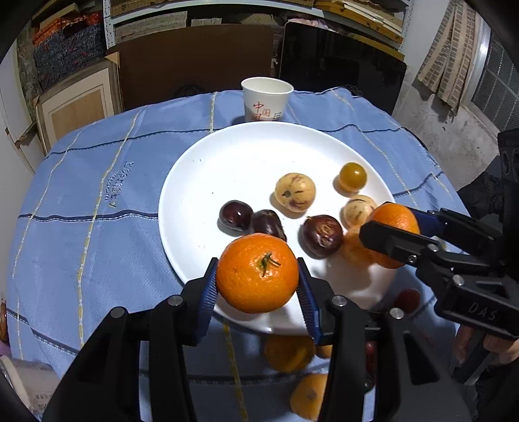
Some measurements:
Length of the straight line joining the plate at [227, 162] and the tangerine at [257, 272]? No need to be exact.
Roughly 0.18 m.

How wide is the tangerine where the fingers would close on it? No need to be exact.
Roughly 0.04 m.

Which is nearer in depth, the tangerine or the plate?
The tangerine.

